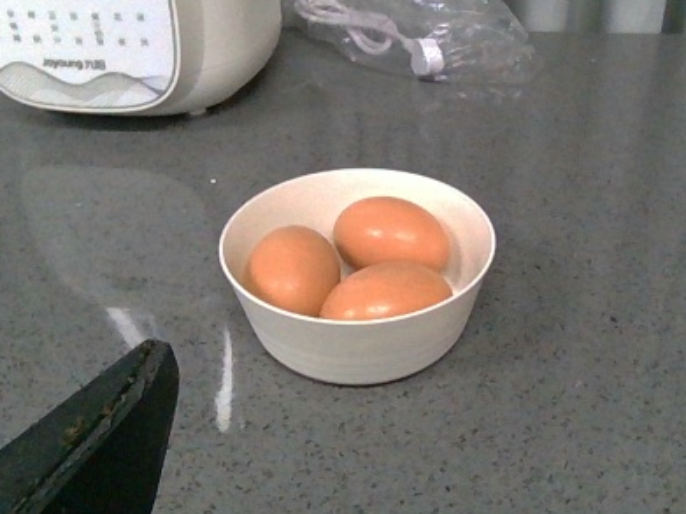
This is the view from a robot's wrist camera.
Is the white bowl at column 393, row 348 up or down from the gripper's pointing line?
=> down
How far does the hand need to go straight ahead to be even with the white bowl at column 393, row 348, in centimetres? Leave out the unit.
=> 12.8
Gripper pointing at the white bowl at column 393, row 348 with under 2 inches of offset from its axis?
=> no
